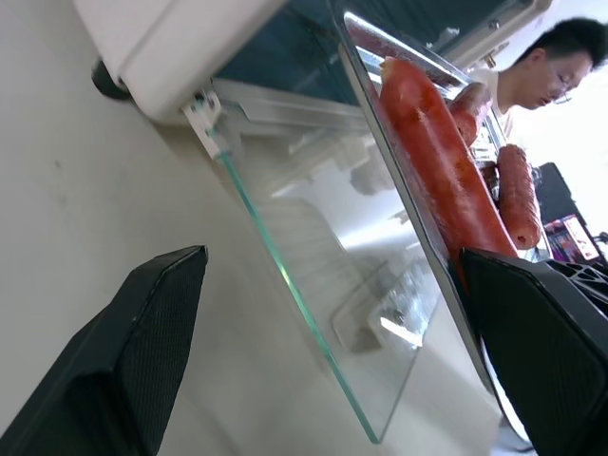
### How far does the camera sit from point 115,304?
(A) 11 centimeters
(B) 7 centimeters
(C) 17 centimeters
(B) 7 centimeters

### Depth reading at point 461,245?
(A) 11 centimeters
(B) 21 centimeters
(A) 11 centimeters

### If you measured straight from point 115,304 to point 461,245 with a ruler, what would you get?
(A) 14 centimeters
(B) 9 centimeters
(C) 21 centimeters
(B) 9 centimeters

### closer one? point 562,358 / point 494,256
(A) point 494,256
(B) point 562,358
(B) point 562,358

